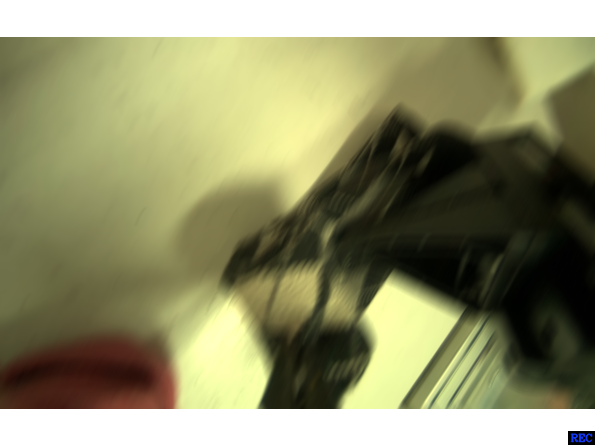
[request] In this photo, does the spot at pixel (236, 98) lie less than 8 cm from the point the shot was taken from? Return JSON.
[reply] {"value": false}
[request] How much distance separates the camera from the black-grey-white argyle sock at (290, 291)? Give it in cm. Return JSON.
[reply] {"value_cm": 8.1}
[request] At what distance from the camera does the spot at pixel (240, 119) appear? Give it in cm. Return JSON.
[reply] {"value_cm": 10.2}
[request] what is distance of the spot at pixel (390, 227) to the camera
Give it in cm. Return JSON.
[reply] {"value_cm": 11.1}
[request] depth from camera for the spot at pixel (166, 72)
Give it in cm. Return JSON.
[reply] {"value_cm": 8.8}
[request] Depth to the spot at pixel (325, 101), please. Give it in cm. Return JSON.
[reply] {"value_cm": 11.9}
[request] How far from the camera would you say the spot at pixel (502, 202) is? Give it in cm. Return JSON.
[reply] {"value_cm": 8.5}
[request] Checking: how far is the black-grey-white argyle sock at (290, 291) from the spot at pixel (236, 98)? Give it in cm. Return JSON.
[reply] {"value_cm": 8.6}
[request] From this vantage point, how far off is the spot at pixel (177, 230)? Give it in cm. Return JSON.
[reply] {"value_cm": 10.0}
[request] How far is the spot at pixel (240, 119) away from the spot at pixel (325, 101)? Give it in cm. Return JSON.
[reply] {"value_cm": 5.0}
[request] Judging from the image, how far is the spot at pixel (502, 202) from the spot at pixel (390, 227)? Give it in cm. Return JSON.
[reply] {"value_cm": 4.4}
